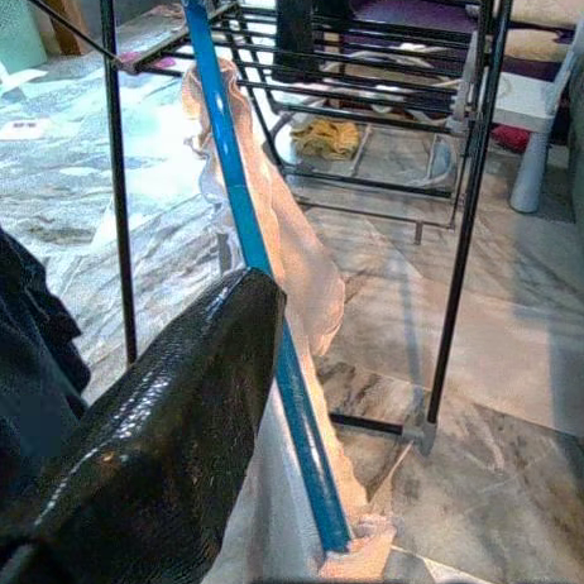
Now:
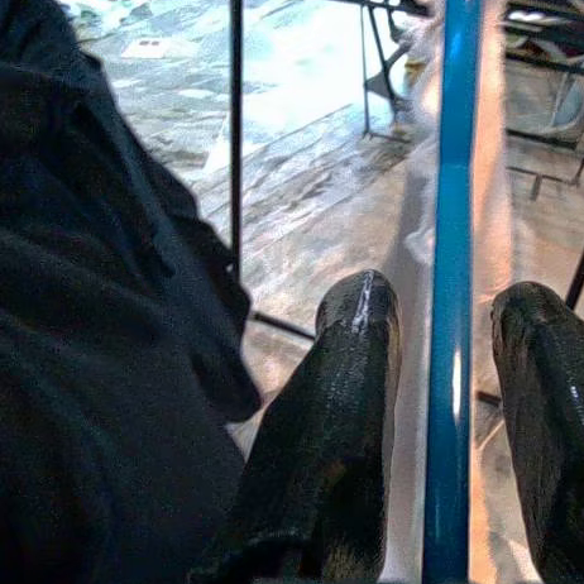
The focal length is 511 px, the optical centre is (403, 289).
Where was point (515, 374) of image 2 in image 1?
on the gripper
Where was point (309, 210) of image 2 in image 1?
[204, 274]
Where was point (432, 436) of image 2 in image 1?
on the gripper
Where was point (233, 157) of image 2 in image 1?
[120, 227]
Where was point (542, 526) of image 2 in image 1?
on the gripper
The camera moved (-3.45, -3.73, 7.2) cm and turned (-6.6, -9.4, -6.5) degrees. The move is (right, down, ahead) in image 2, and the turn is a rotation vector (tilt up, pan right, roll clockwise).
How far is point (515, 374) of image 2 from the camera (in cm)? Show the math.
Match in image 1: it moves with the camera, so can't triangulate
Depth by eye ≈ 8.7 cm
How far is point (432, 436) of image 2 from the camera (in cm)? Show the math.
Match in image 1: it moves with the camera, so can't triangulate
Depth by eye ≈ 9.4 cm
